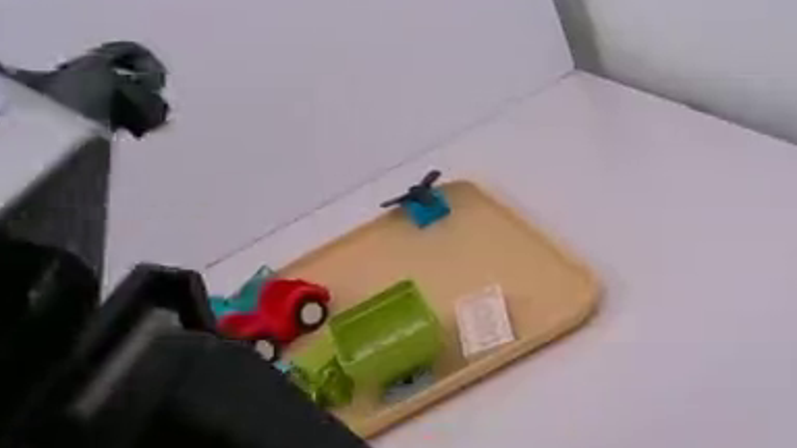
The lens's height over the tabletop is 11.7 in.
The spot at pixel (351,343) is 1.4 in above the tabletop.
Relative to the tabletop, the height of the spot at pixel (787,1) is 3.5 in.
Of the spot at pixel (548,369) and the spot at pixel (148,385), the spot at pixel (148,385) is higher.
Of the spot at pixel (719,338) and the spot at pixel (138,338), the spot at pixel (719,338) is lower.
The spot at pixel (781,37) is 2.5 in above the tabletop.
